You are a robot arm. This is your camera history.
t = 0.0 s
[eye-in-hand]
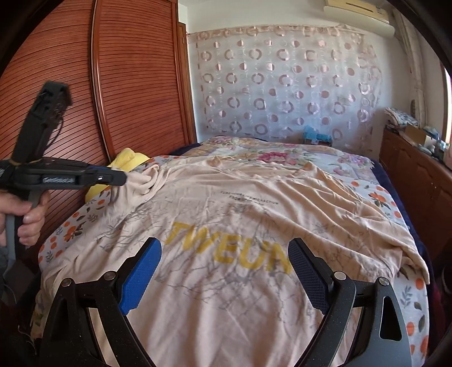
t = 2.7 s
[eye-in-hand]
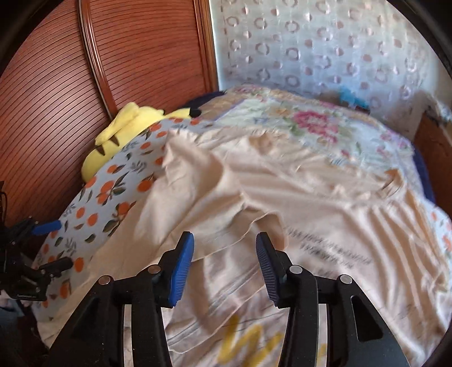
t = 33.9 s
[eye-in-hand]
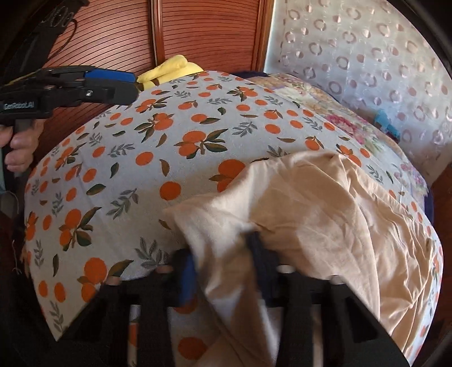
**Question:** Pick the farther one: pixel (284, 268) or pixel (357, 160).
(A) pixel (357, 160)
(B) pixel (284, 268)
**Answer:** A

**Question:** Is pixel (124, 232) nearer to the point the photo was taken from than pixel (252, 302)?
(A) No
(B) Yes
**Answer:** A

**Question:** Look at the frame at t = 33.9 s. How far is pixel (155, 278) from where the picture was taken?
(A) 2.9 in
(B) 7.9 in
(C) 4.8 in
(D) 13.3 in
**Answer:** A

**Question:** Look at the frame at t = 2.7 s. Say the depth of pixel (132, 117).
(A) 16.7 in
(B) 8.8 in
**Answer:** A

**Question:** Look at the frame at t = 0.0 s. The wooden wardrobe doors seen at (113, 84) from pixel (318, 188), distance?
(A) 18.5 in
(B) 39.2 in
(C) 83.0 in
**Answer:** B

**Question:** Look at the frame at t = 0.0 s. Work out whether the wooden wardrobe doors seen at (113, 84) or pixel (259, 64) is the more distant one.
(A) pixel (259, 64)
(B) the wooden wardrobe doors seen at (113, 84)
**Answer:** A

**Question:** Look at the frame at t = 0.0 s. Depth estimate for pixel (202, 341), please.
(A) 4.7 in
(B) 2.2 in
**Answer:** A

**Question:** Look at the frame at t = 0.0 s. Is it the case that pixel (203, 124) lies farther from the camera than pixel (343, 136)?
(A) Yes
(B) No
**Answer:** A

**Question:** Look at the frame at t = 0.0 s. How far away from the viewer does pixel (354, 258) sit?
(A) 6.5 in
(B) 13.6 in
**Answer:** A

